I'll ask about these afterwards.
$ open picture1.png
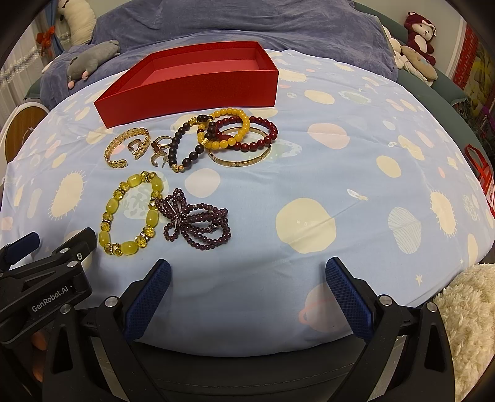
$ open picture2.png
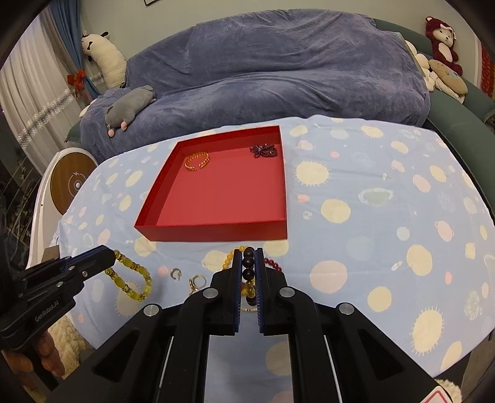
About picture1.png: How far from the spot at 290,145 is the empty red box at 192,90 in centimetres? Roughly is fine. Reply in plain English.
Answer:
That's roughly 13 cm.
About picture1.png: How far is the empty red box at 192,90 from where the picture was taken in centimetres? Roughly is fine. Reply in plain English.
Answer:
The depth is 18 cm.
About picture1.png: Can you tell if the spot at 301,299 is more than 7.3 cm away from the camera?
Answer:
yes
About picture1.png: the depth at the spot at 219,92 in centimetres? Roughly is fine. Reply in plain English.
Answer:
19 cm from the camera.
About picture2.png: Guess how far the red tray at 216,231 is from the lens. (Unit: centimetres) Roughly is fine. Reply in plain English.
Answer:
26 cm.
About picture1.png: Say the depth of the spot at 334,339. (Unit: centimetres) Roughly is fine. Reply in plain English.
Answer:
Estimated at 10 cm.
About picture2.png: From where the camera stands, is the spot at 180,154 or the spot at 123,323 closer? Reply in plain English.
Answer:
Looks like the spot at 123,323.
